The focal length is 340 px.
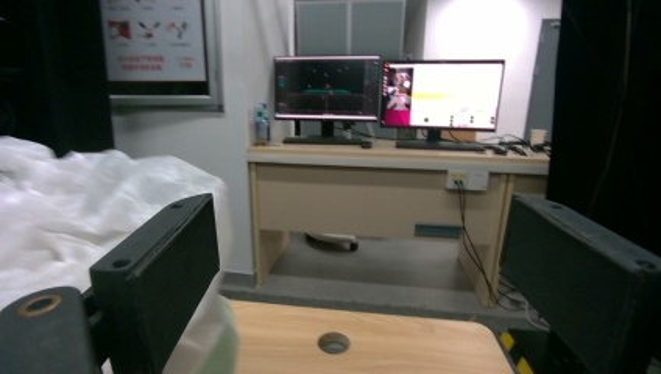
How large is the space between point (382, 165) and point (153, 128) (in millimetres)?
1115

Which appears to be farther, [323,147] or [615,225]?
[323,147]

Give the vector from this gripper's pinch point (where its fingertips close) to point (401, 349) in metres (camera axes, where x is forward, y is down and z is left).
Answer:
(0.388, 0.235, -0.098)

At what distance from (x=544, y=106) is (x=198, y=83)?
389.2cm

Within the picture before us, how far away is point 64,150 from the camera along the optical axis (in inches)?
53.43

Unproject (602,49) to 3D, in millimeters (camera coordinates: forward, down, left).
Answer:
(1093, -448, -887)

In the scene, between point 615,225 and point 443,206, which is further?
point 443,206

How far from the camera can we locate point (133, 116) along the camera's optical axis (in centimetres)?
163.9

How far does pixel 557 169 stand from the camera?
122.2cm

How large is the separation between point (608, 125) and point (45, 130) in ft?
6.683

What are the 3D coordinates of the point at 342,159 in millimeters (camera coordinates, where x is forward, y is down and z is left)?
(1539, -122, -57)

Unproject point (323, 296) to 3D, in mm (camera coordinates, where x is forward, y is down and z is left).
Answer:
(1663, 541, 30)

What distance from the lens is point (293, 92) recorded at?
75.89 inches

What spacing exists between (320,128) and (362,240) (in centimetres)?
81.9

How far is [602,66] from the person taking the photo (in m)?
1.094

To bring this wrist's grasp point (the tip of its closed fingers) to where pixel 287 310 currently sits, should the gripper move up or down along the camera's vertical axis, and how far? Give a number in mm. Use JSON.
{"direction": "down", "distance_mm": 211}

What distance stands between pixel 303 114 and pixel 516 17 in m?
3.231

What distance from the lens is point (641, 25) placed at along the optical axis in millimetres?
1009

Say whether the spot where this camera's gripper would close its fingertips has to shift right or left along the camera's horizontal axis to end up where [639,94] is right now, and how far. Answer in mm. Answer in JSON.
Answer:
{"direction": "right", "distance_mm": 947}

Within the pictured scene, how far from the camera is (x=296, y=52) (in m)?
2.231

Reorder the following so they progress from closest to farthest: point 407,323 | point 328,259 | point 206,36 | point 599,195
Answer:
point 407,323
point 599,195
point 206,36
point 328,259

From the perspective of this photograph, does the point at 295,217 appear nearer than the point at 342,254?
Yes

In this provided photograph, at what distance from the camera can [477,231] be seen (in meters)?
1.532

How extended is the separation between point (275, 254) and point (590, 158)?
1561 millimetres

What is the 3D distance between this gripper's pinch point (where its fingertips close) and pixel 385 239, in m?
2.306

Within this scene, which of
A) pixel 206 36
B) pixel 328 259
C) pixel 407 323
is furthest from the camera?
pixel 328 259

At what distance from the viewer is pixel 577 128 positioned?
1164 millimetres
